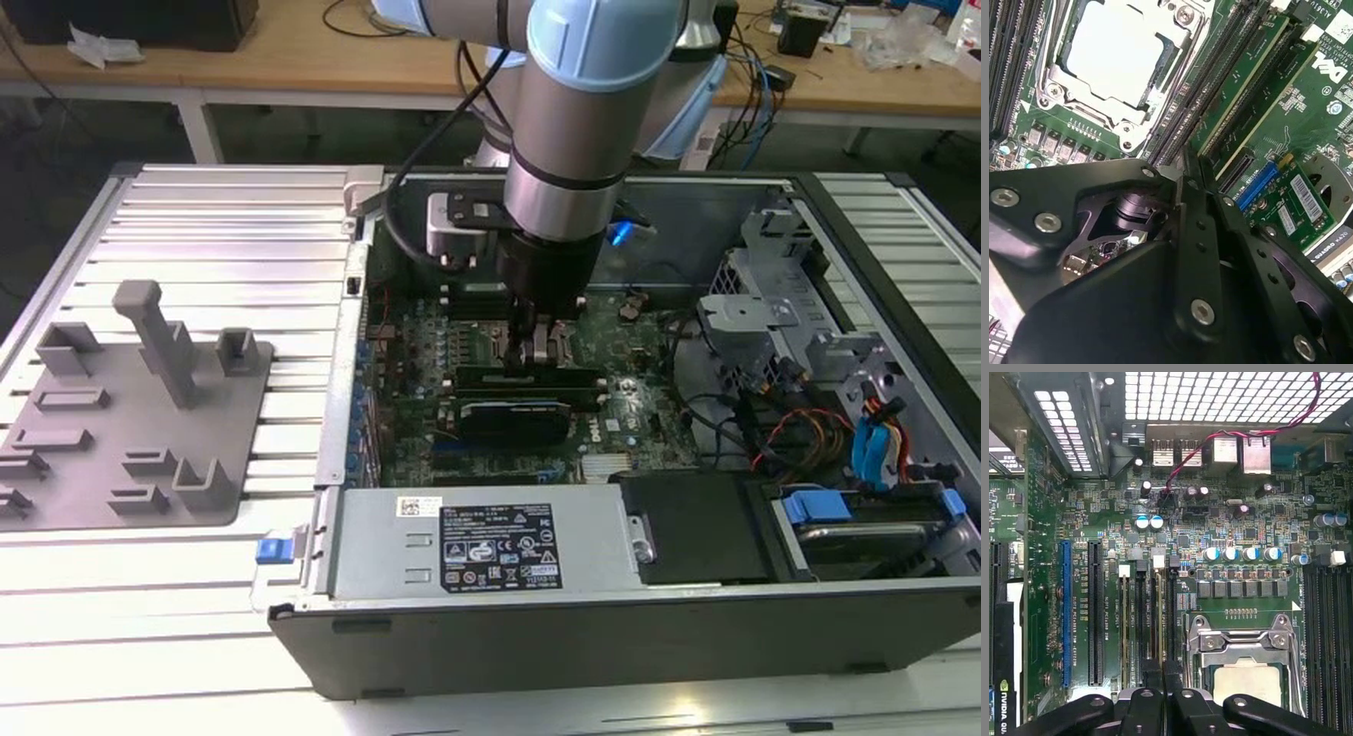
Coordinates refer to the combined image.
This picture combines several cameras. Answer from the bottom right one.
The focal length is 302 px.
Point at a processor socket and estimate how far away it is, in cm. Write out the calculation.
Pixel: (1241, 663)
Opposite edges: (1188, 663), (1299, 664)
Size in pixels = sqrt((1299 - 1188)^2 + (664 - 663)^2) = 111 px
Actual size ≈ 7.3 cm
Distance from the camera = focal length * actual size / size in pixels = 302 * 7.3 / 111 = 19.9 cm
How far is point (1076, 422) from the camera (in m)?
0.127
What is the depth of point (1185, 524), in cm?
20.2
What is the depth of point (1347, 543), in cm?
20.6
